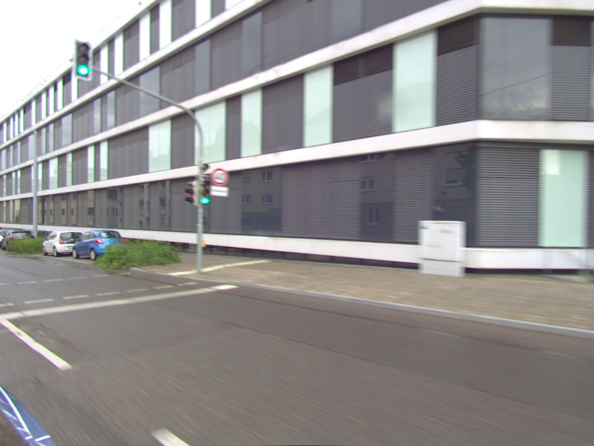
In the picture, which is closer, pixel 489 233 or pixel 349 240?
pixel 489 233

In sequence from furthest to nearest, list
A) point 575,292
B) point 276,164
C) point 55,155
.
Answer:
point 55,155 > point 276,164 > point 575,292

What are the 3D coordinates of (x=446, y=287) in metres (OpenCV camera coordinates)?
(3.52, 1.47, 8.64)

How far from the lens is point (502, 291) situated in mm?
7912

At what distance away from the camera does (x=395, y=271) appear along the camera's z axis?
11815 mm

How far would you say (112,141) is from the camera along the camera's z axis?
92.7ft

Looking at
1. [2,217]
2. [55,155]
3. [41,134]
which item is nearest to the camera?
[55,155]

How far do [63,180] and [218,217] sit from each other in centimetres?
2511

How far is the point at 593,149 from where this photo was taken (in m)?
10.8

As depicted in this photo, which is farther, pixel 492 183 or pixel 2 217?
pixel 2 217

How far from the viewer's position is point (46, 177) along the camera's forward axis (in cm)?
3972

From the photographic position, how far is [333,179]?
14138 mm

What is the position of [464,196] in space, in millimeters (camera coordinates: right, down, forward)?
(4952, -774, 10838)

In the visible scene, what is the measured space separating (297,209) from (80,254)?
40.4 feet

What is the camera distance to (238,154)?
18.1m

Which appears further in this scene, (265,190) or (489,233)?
(265,190)

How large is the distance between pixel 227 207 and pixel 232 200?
0.57m

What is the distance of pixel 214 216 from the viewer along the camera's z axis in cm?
1939

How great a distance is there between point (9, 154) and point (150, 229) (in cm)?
4126

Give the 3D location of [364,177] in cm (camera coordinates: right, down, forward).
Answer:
(242, -159, 1316)

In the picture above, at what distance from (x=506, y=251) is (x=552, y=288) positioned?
244 cm

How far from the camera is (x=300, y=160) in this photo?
14903 mm

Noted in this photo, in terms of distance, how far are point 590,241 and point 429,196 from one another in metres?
4.82
